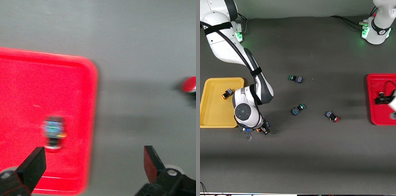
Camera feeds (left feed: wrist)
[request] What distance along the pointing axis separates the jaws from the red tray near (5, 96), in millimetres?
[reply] 199
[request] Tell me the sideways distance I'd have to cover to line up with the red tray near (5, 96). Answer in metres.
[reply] 0.206 left
